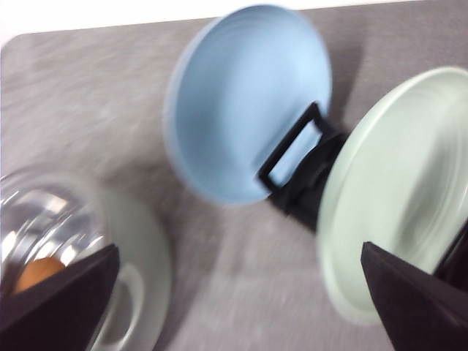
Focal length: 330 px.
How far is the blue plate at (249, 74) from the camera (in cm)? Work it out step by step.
Physical size: about 19.5 cm
Opposite edges: (185, 181), (302, 17)
Size in the image = sqrt((302 - 185)^2 + (181 - 17)^2) = 201 px
Distance = focal length * physical size / size in the image = 330 * 19.5 / 201 = 32.0 cm
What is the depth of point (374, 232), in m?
0.281
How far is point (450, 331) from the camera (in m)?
0.070
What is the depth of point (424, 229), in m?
0.318
